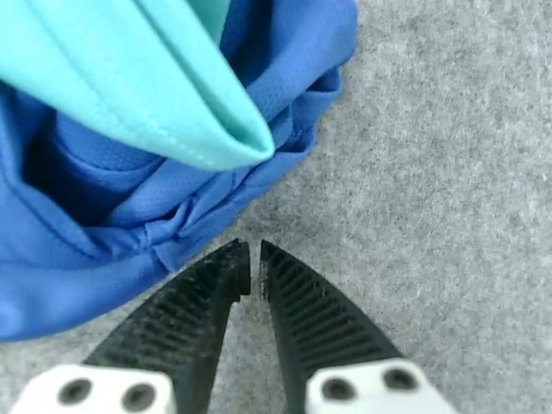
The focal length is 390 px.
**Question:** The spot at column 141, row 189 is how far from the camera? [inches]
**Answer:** 4.3

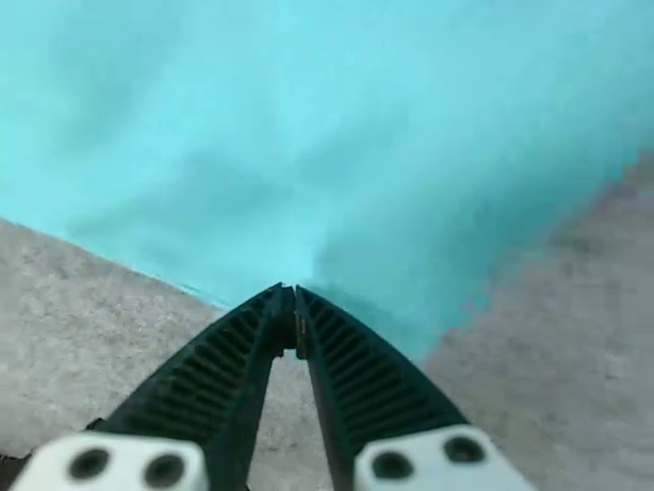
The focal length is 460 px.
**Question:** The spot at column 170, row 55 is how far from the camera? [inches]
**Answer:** 5.1

